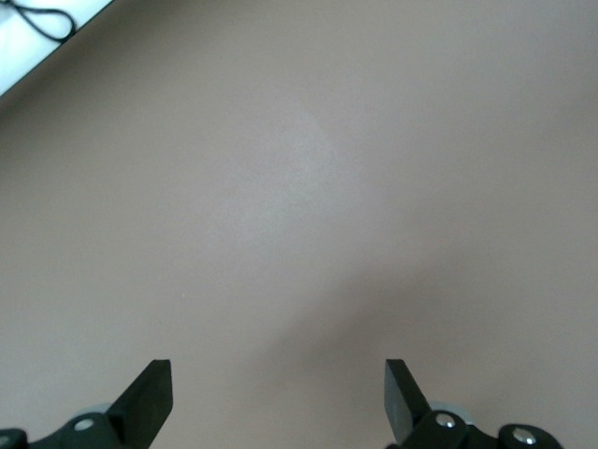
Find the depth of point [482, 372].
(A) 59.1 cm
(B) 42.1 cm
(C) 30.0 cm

(B)

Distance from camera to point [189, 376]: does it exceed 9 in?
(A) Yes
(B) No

(A)

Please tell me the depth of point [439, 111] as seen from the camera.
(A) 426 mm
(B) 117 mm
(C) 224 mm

(A)

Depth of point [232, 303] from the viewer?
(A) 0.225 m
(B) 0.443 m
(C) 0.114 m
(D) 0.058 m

(B)

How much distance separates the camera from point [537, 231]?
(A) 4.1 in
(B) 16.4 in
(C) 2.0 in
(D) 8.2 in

(B)

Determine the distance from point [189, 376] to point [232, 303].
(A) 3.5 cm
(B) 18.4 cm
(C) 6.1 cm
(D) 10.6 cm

(D)

